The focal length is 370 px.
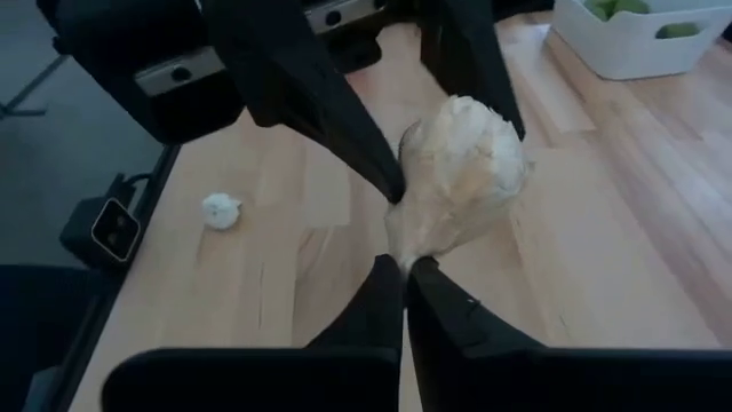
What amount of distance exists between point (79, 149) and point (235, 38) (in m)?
2.197

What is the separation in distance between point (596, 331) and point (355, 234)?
7.79 inches

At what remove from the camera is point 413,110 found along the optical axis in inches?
17.58

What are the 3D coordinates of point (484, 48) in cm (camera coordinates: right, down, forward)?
(3.7, -5.2, 12.0)

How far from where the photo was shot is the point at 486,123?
10.6cm

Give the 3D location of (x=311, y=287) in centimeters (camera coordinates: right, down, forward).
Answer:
(-4.7, 6.4, 29.9)

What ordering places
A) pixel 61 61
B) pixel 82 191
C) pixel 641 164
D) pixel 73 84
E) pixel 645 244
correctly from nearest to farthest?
pixel 645 244
pixel 641 164
pixel 82 191
pixel 73 84
pixel 61 61

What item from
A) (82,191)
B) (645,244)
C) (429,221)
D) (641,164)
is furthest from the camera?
(82,191)

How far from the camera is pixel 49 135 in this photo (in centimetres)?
189.5

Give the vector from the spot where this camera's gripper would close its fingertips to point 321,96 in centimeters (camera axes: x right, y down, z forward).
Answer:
(-2.5, -5.3, 0.5)

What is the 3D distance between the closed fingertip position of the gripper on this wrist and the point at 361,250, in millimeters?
212

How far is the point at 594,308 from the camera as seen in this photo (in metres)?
0.272

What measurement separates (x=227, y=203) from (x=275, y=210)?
0.146 ft

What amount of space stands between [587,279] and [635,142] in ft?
0.632

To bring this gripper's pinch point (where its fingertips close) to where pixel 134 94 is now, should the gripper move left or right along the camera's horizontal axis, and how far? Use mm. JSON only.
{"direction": "left", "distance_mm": 96}

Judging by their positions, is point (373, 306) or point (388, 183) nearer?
point (373, 306)

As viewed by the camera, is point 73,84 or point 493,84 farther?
point 73,84

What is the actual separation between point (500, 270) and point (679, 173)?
0.218 metres

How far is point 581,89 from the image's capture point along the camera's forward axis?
0.453 meters

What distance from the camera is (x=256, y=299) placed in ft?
0.970

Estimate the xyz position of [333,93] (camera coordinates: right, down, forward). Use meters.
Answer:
(-0.011, -0.036, 0.115)

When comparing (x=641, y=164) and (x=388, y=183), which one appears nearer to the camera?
(x=388, y=183)

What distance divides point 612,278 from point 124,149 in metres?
2.060

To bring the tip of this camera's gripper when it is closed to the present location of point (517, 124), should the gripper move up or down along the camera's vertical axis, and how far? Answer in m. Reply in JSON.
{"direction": "up", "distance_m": 0.044}

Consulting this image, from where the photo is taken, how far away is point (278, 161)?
401 millimetres

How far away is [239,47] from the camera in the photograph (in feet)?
0.399

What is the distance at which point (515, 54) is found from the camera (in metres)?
0.518
